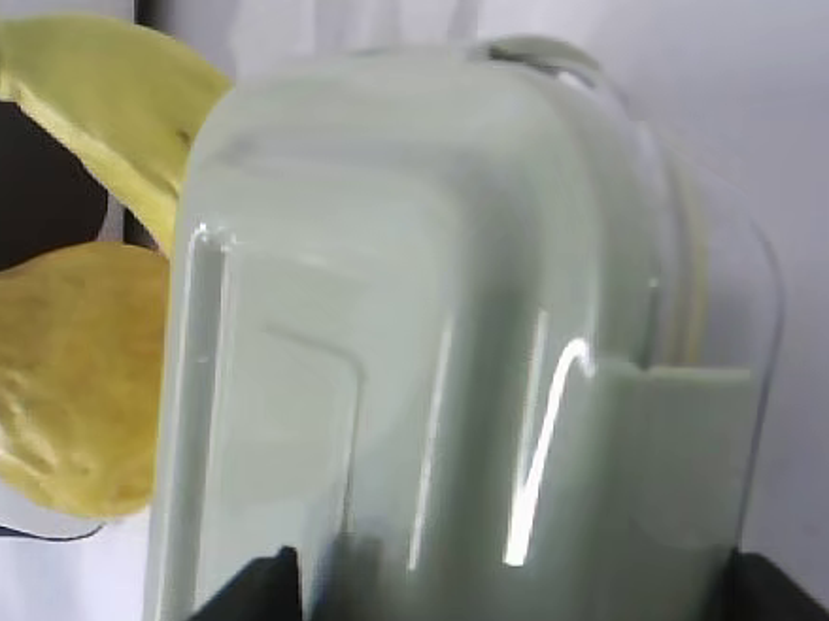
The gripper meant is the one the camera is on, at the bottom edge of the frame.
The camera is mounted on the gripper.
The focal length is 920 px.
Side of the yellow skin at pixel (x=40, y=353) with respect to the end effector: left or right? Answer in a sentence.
For alignment with the yellow skin at pixel (x=40, y=353), the direction of travel is left.
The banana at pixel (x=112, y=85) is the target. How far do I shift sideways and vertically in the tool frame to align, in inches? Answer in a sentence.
The in-plane displacement from the gripper axis to the banana at pixel (x=112, y=85) amounts to 2.8 inches left and 2.3 inches up.
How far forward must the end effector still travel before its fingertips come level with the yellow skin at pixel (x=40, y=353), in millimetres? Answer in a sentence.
In the pointing direction, the distance still to close between the jaws and the yellow skin at pixel (x=40, y=353) is 115 millimetres.
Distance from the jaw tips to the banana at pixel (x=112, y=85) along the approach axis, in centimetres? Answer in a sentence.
Ignoring sideways offset, the banana at pixel (x=112, y=85) is ahead of the fingertips along the tool axis by 8.9 centimetres.
